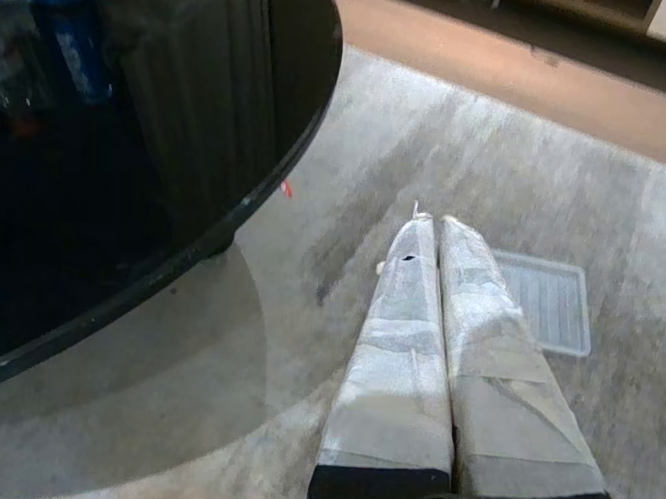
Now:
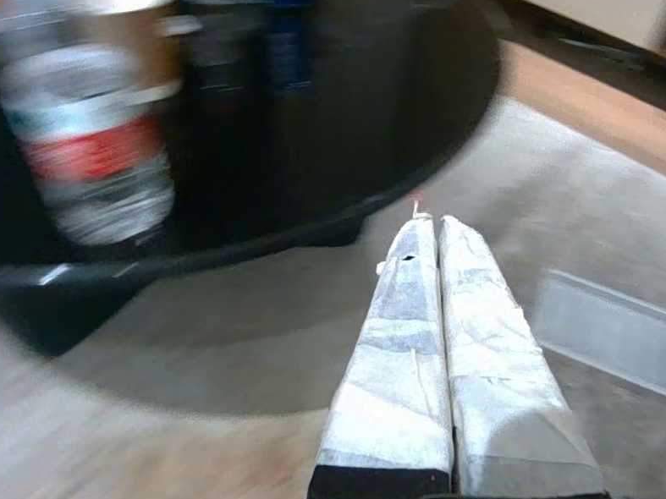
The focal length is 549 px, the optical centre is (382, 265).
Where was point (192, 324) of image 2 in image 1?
[44, 386]
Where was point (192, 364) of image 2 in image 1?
[51, 435]
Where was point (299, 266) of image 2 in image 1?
[164, 290]
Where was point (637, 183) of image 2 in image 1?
[514, 131]
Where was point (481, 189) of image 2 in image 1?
[355, 165]
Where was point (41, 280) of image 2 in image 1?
out of view
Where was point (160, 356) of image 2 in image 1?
[9, 434]
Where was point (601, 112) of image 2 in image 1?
[470, 58]
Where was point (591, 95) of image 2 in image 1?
[457, 41]
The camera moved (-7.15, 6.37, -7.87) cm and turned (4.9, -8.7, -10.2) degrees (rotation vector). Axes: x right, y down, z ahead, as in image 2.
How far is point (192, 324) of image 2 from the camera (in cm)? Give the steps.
Same point in image 1: (44, 386)
Lens distortion: small
Corrected for the turn = (44, 386) rotated by (-4.9, 8.7, 10.2) degrees = (126, 373)
Parallax in x = 126 - 192 = -66 px
Pixels from centre = 126 - 382 = -256 px
Depth = (focal length * move right - pixels from centre * move ahead) / parallax = (549 * (-7.15) - (-256) * (-7.87)) / (-66) = (-3925.35 - 2014.72) / (-66) = -5940.07 / (-66) = 90.0 cm
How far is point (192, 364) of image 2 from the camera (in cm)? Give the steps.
Same point in image 1: (51, 435)
Lens distortion: small
Corrected for the turn = (51, 435) rotated by (-4.9, 8.7, 10.2) degrees = (122, 420)
Parallax in x = 122 - 192 = -70 px
Pixels from centre = 122 - 382 = -260 px
Depth = (focal length * move right - pixels from centre * move ahead) / parallax = (549 * (-7.15) - (-260) * (-7.87)) / (-70) = (-3925.35 - 2046.2) / (-70) = -5971.55 / (-70) = 85.3 cm
